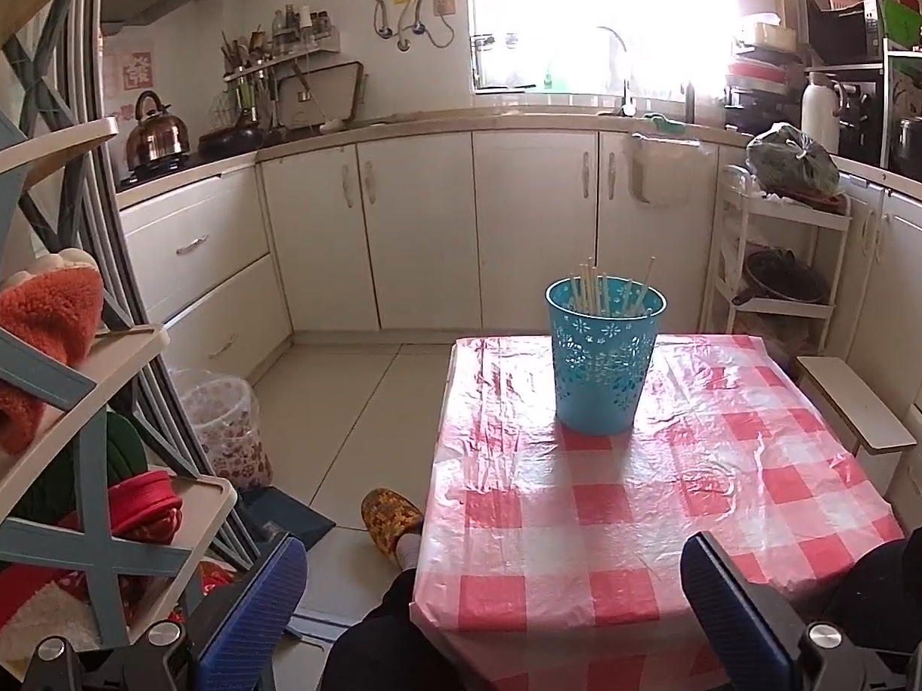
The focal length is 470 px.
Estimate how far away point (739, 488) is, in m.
0.453
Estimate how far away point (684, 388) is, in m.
0.624
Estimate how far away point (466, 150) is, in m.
1.243
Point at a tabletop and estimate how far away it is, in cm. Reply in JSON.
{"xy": [646, 519], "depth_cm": 43.1}
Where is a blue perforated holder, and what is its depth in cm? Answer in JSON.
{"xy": [606, 357], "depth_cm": 47.8}
